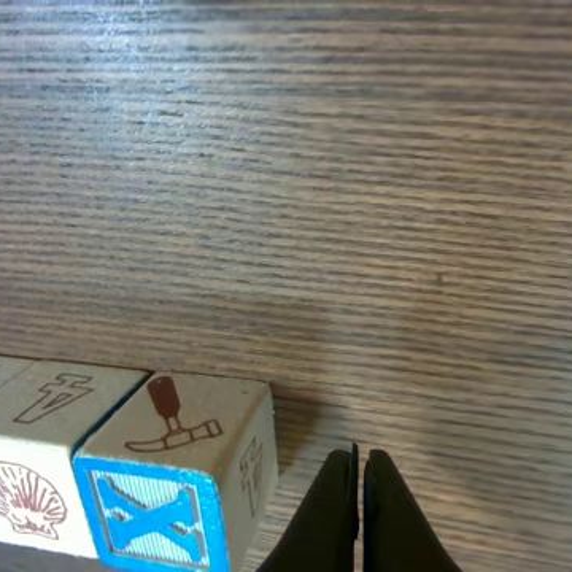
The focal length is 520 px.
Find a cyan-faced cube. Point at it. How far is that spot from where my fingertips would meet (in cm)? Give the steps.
Where the fingertips would meet: pixel (358, 473), depth ≈ 9.5 cm
Cyan-faced cube: pixel (175, 463), depth ≈ 9.4 cm
Forward = object depth − fingertip depth = 9.4 − 9.5 = -0.1 cm
Right of the fingertips ≈ -3.4 cm
Down from the fingertips ≈ -0.2 cm
Straight-line distance = √(forward² + right² + down²) = √((-0.1)² + (-3.4)² + (-0.2)²) = 3.4 cm
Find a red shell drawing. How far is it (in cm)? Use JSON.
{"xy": [19, 494], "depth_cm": 10.3}
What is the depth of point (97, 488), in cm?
9.8
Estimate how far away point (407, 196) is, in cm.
9.7
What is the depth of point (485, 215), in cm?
9.5
